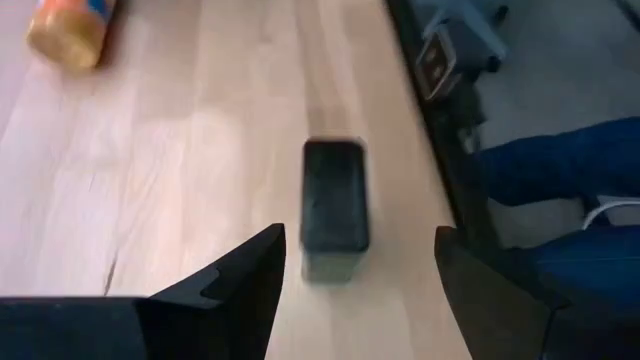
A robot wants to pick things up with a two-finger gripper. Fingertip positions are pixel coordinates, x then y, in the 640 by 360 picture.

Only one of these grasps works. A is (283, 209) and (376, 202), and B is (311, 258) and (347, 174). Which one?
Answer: A

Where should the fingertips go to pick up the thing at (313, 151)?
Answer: [[281, 212], [378, 214]]

